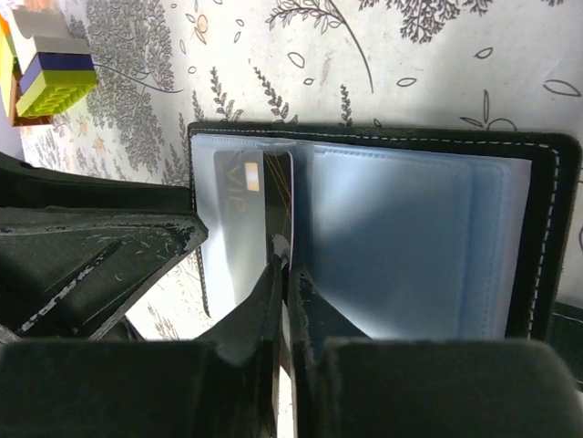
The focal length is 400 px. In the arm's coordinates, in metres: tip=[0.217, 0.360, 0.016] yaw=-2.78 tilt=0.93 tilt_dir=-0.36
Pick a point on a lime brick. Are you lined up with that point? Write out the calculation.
Lime brick: at (58, 88)
Spot straight below the gripper: (309, 262)
Error right in the picture ≈ -0.201 m
Error up in the picture ≈ 0.070 m
Picture right, in the arm's axes = (cos(yaw), sin(yaw)) = (cos(-2.78), sin(-2.78)) = (-0.935, -0.354)
Picture up, in the arm's axes = (-sin(yaw), cos(yaw)) = (0.354, -0.935)
Move = error right × picture right + error up × picture up = -0.201 × (-0.935, -0.354) + 0.070 × (0.354, -0.935) = (0.213, 0.006) m
Goal = tip + move = (0.217, 0.360) + (0.213, 0.006) = (0.430, 0.366) m
Length of the move = √(0.213² + 0.006²) = 0.213 m
Lined up (within 0.02 m)? 0.213 ≥ 0.02, so no
